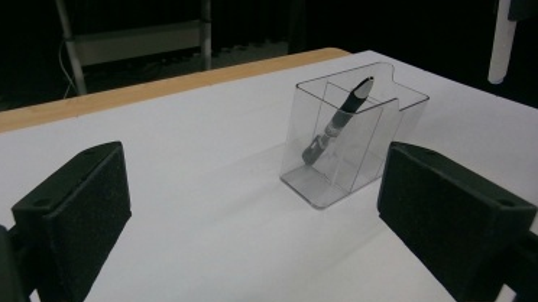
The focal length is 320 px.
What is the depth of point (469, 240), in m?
0.068
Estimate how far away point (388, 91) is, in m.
0.326
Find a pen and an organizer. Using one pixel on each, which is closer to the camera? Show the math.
Pen: pixel (357, 96), depth ≈ 21.6 cm
Organizer: pixel (347, 168), depth ≈ 27.4 cm
Depths: 21.6 < 27.4
Closer: pen
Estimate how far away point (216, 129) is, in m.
0.401
